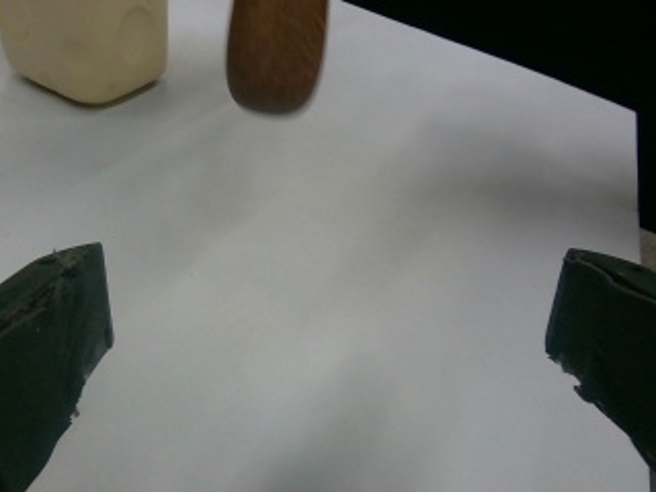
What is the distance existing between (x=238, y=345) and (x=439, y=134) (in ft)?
0.794

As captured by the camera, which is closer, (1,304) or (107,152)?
(1,304)

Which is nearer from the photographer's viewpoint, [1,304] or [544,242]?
[1,304]

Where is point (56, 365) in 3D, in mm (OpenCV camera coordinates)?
(-44, 19, 68)

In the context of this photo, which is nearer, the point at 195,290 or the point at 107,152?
the point at 195,290

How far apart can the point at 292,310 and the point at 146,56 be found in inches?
7.87

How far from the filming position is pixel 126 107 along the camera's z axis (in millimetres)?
278

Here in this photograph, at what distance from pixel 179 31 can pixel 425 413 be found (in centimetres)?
36.4

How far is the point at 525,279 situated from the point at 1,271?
25.4 centimetres

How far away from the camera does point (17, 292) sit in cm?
6.4

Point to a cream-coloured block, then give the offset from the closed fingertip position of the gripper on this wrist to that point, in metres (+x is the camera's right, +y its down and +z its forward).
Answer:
[85, 46], offset (-0.135, -0.120, 0.123)

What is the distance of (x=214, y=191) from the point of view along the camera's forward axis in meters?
0.240

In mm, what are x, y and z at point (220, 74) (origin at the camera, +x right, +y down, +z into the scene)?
(-84, -133, 338)

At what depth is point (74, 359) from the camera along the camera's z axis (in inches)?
2.87

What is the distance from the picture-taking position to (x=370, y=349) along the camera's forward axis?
0.630 feet

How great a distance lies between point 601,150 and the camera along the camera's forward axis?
388 millimetres

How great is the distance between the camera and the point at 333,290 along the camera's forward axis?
8.31 inches

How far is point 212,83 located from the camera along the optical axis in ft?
1.070
